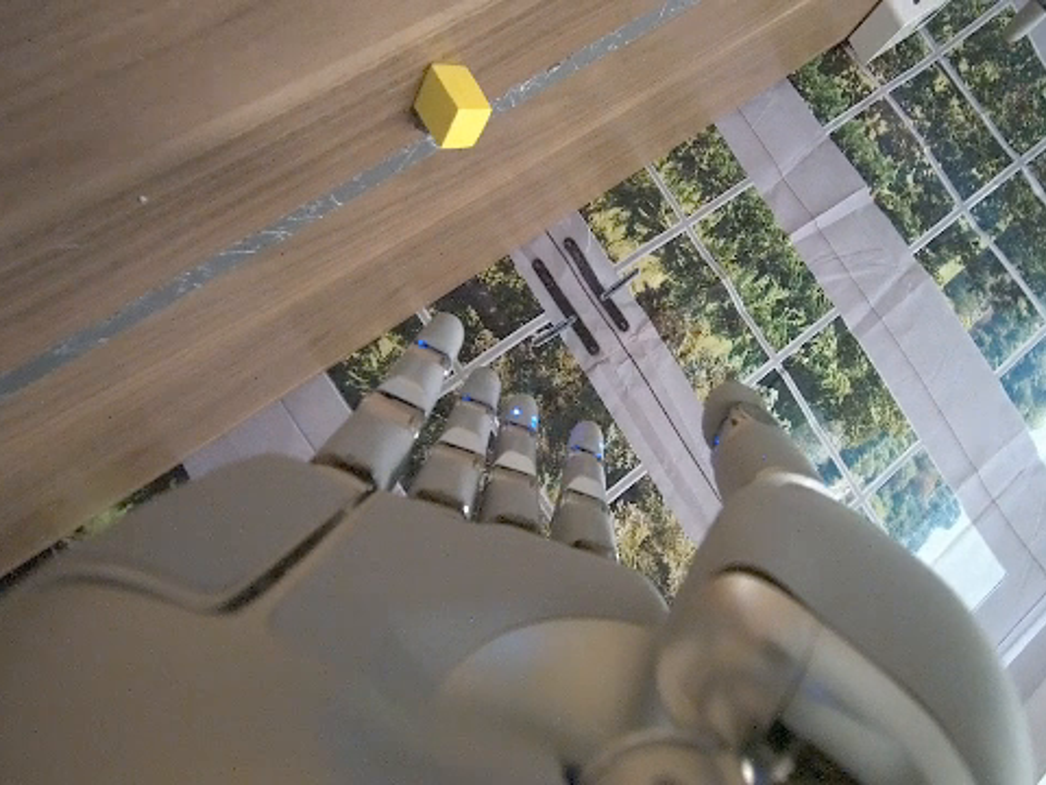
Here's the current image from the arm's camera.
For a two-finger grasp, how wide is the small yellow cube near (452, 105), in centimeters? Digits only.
3.3
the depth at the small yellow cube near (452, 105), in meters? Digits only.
0.243
